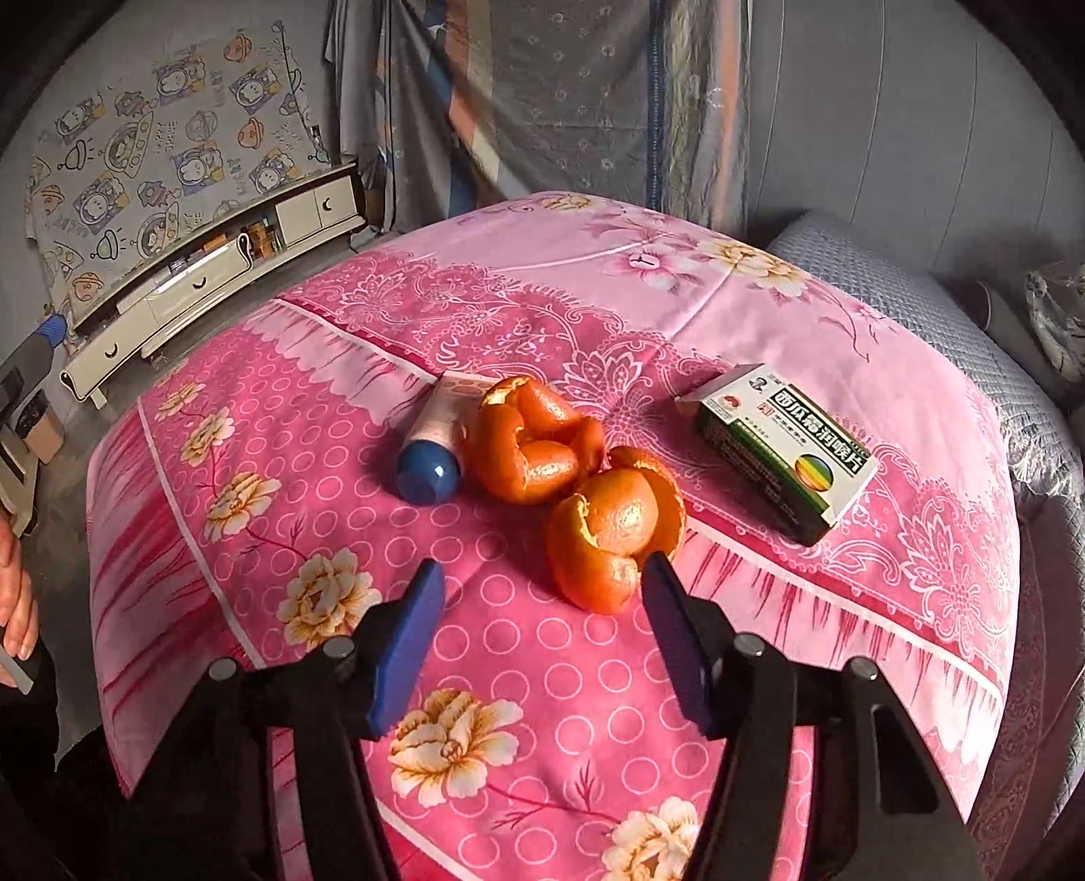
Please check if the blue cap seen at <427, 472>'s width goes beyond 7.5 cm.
No.
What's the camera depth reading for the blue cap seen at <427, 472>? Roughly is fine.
18 cm.
